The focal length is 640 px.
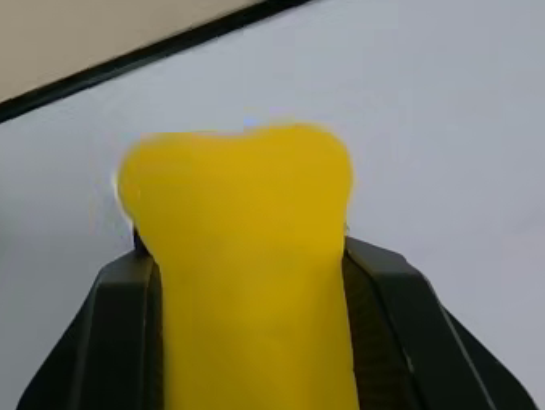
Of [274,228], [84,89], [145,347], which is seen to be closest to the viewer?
[145,347]

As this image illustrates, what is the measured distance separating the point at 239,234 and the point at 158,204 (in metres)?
0.013

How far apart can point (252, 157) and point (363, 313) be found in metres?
0.031

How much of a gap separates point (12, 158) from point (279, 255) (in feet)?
0.224

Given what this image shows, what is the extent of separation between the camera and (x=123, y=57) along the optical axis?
0.153 meters

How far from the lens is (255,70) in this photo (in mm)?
145

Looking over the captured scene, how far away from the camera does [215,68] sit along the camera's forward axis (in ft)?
0.474

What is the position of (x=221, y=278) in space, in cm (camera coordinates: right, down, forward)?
(-0.7, 1.1, 9.2)

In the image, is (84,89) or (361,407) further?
(84,89)

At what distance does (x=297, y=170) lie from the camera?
10.2 centimetres

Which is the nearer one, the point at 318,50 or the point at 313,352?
the point at 313,352

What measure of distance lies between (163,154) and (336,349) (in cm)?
3.9

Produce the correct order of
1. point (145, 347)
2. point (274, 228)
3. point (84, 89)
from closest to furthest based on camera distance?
1. point (145, 347)
2. point (274, 228)
3. point (84, 89)

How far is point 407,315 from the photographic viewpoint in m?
0.077

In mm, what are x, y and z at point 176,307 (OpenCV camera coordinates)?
(-14, 15, 90)

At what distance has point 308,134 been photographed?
10.5cm

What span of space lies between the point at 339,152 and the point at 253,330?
0.033m

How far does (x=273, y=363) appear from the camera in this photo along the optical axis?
0.284 feet

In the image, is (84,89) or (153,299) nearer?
(153,299)

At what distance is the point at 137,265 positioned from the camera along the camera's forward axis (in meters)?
0.091

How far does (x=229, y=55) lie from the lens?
5.76 inches

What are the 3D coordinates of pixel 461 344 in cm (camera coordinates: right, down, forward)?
(2.1, 1.6, 7.4)
